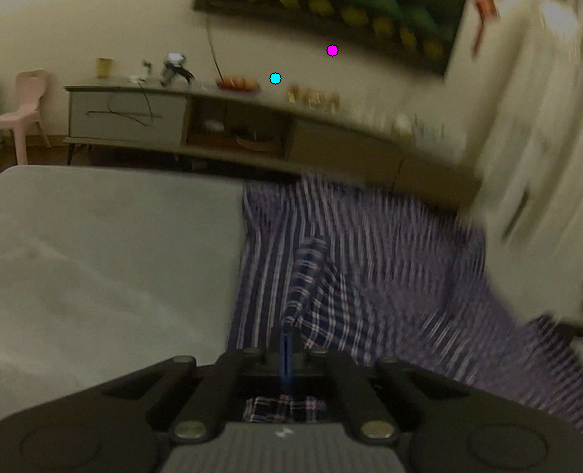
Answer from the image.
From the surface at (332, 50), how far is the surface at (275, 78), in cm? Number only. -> 36.0
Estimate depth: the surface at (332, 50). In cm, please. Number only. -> 153.7
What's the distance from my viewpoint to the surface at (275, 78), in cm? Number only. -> 161.0
